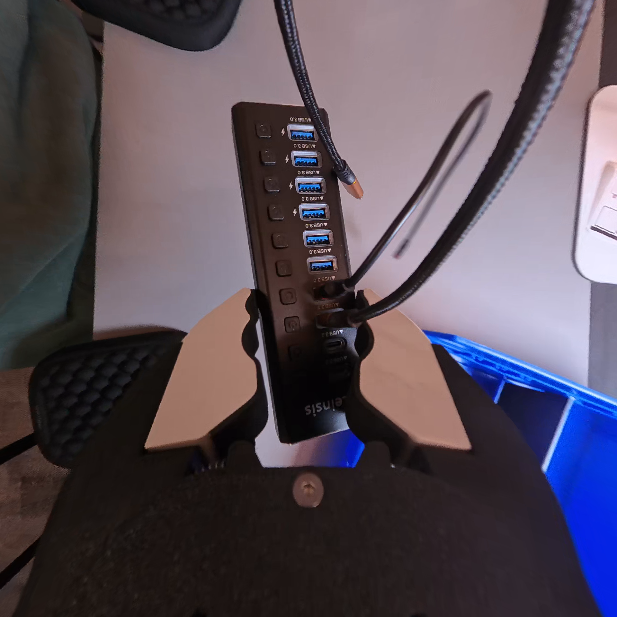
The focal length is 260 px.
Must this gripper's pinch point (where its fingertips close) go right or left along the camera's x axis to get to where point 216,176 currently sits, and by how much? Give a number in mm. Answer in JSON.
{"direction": "left", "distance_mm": 100}

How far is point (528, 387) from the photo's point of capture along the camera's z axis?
26.5 centimetres

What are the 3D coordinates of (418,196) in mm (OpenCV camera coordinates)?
(124, -126, 292)

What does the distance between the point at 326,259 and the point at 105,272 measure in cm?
27.1

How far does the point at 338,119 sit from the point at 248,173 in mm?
229

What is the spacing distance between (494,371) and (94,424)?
406mm

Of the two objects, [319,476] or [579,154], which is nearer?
[319,476]

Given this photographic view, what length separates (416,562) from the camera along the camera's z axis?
0.04 meters

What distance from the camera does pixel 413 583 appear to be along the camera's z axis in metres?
0.04

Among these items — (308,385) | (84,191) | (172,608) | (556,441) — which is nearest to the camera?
(172,608)

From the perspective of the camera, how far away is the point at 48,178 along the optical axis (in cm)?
23.5

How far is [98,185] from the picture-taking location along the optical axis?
0.28 m

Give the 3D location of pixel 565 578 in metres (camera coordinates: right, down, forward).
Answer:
(0.042, 0.044, 0.042)

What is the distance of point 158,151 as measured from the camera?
0.28m

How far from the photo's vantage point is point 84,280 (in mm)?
286

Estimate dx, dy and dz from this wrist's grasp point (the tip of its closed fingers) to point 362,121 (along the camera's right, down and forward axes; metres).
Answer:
(0.061, -0.201, 0.146)

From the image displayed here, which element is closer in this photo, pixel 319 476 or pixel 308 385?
pixel 319 476

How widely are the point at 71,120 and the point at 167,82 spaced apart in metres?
0.10

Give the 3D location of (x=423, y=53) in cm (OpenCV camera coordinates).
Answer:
(12.9, -28.7, 29.2)

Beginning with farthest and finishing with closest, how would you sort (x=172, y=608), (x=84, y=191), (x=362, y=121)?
1. (x=362, y=121)
2. (x=84, y=191)
3. (x=172, y=608)

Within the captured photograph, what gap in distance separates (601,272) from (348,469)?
42.2 cm

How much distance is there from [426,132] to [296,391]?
0.33 metres

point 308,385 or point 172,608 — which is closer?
point 172,608

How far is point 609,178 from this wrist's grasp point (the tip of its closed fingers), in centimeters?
39.7

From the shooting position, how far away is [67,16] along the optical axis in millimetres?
264

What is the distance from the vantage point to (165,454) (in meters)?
0.06

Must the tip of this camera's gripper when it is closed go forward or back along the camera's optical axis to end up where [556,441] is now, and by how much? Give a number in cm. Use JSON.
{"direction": "forward", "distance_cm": 7.9}
